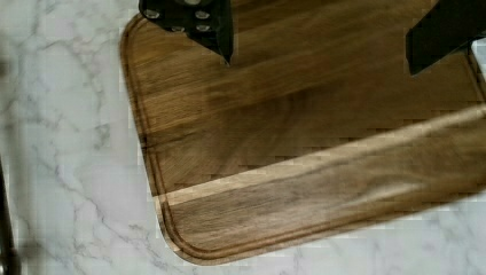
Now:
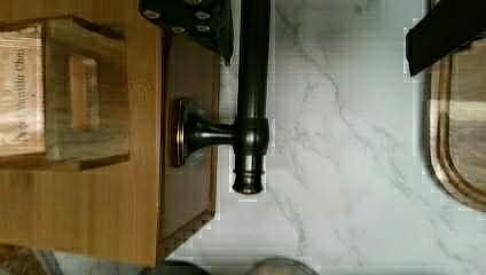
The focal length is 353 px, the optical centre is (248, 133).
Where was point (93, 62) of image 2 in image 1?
out of view
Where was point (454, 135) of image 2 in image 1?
[175, 216]
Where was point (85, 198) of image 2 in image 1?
out of view
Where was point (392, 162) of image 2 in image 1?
[148, 247]
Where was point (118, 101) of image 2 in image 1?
out of view
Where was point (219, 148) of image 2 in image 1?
out of view
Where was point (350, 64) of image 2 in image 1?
[101, 185]
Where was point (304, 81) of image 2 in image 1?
[72, 206]
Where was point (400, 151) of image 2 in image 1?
[151, 238]
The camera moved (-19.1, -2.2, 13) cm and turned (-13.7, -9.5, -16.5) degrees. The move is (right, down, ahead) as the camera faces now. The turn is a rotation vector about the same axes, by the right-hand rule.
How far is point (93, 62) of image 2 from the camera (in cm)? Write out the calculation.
Match in image 1: out of view, so can't triangulate
Depth: about 19.5 cm
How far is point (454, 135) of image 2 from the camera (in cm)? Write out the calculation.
Match in image 1: (175, 216)
Lens distortion: small
Without the rotation = (175, 216) rotated by (13.7, 9.5, 16.5) degrees = (227, 115)
Disparity in x = 227 - 454 = -227 px
Pixels from centre = 227 - 248 = -21 px
Depth = (focal length * move right - pixels from centre * move ahead) / disparity = (353 * (-19.1) - (-21) * 13) / (-227) = (-6742.3 - (-273)) / (-227) = -6469.3 / (-227) = 28.5 cm
